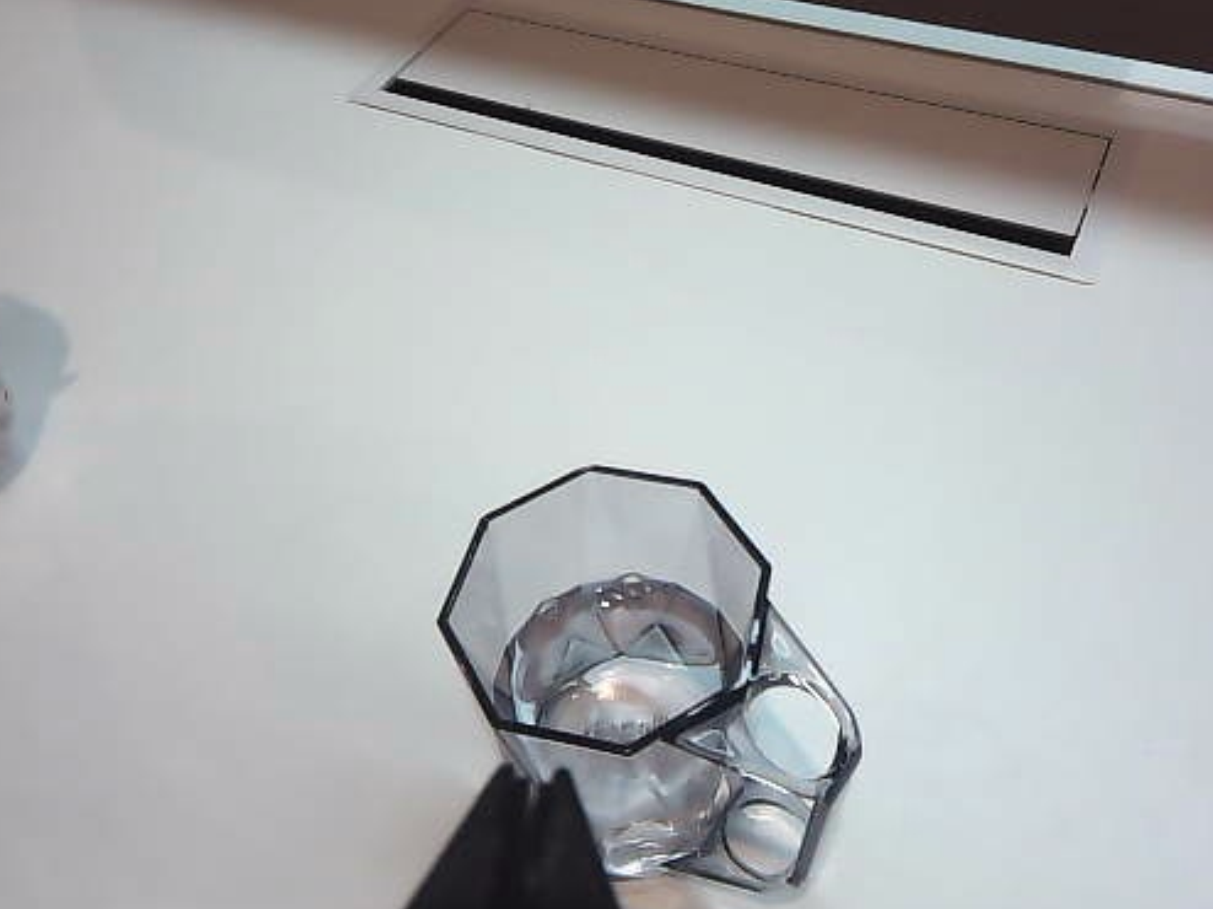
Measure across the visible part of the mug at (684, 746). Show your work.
True size: about 13.4 cm
Edges: (541, 489), (764, 888)
Size in the image = sqrt((764 - 541)^2 + (888 - 489)^2) = 457 px
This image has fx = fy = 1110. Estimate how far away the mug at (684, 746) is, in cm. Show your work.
Depth = focal length * true size / size in the image = 1110 * 13.4 / 457 = 32.5 cm
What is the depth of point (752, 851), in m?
0.32
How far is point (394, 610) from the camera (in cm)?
39.2
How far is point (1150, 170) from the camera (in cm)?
53.2
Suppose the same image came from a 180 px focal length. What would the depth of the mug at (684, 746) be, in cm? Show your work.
Depth = focal length * true size / size in the image = 180 * 13.4 / 457 = 5.3 cm
